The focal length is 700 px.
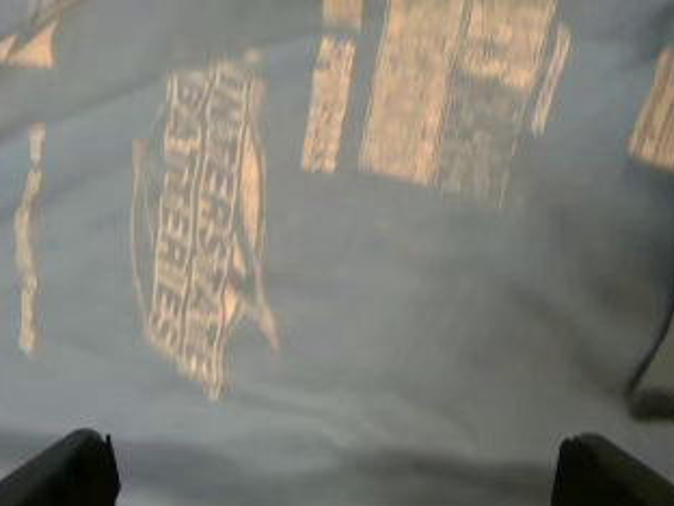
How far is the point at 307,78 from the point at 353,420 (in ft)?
0.381

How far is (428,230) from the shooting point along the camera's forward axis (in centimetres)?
22.5

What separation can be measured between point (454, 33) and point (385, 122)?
0.035 meters

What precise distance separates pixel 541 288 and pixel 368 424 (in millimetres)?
74

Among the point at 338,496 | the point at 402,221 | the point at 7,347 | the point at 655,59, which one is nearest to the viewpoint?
the point at 655,59

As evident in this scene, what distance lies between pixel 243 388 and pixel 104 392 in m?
0.061

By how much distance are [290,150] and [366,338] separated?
0.068m

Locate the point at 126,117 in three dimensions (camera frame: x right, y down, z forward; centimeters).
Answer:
(-7.7, -5.0, 25.4)

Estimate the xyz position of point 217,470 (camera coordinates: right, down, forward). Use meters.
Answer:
(-0.044, 0.080, 0.263)

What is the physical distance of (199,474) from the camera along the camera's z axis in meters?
0.266

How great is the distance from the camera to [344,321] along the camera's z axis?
9.39 inches

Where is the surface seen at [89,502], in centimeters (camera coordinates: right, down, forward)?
(-3.1, 3.1, 8.9)

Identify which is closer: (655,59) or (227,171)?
(655,59)

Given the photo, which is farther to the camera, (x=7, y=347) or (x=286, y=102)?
(x=7, y=347)

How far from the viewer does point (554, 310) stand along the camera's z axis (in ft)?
0.710

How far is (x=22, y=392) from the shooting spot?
11.38 inches

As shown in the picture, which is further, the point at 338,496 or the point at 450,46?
the point at 338,496

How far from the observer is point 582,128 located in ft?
0.674

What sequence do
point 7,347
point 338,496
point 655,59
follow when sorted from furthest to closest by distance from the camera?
point 7,347 > point 338,496 > point 655,59

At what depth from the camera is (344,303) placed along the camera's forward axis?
238 millimetres

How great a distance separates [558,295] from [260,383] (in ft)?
0.351

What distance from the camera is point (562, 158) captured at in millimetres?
209

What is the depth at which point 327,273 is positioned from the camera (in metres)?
0.238
